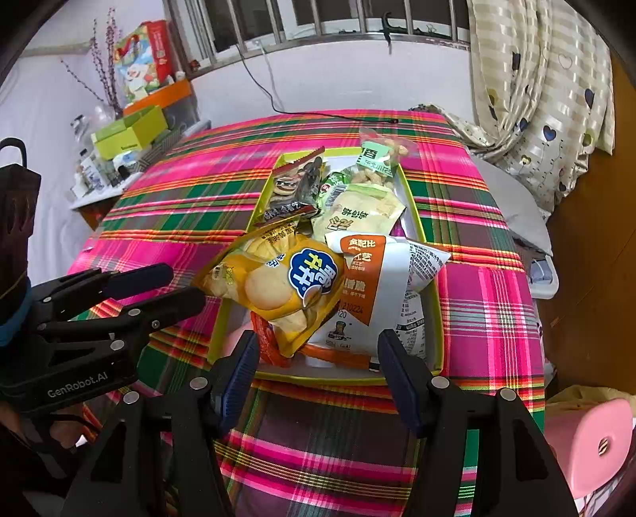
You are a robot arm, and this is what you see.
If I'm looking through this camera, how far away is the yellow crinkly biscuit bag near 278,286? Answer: 0.147 meters.
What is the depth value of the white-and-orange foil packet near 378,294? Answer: 0.129 meters.
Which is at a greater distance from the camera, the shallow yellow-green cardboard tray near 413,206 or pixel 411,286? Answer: The shallow yellow-green cardboard tray near 413,206.
